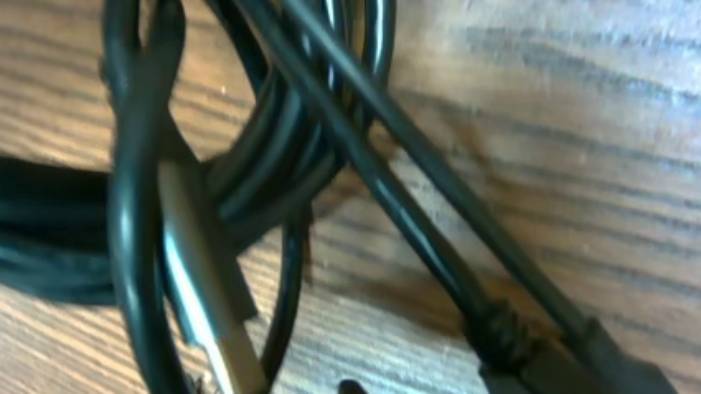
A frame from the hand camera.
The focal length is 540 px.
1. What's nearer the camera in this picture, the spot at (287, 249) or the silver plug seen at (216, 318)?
The silver plug seen at (216, 318).
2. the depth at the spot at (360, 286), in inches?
4.8 in.
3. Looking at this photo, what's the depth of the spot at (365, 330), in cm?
12.2 cm.
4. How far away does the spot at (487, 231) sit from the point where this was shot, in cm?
10.3 cm.
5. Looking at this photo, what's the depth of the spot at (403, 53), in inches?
4.5 in.
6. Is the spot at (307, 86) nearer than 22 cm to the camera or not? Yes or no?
Yes.
